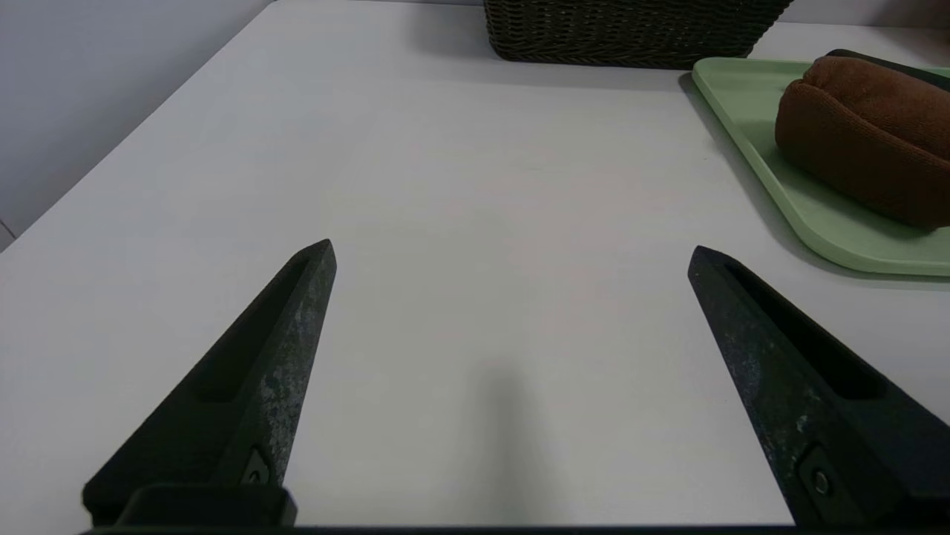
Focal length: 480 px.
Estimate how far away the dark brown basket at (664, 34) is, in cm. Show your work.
Actual size: about 22.9 cm
Edges: (490, 34), (761, 34)
Size in the image = 761 - 490 = 271 px
Depth = focal length * actual size / size in the image = 480 * 22.9 / 271 = 40.6 cm
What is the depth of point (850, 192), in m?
0.28
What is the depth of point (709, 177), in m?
0.31
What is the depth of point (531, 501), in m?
0.16
